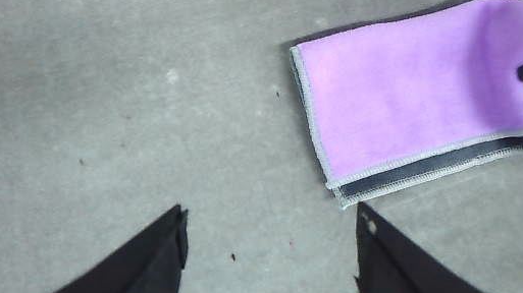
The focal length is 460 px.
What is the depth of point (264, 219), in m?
0.345
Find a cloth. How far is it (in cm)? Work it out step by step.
Location: (414, 101)
Edges: (422, 15), (464, 168)
Size in pixels = √((464 − 422)² + (168 − 15)²) = 159 px
Actual size ≈ 13.0 cm
Depth = focal length × actual size ÷ size in pixels = 460 × 13.0 ÷ 159 = 37.6 cm
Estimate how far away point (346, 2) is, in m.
0.383
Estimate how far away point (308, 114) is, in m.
0.348
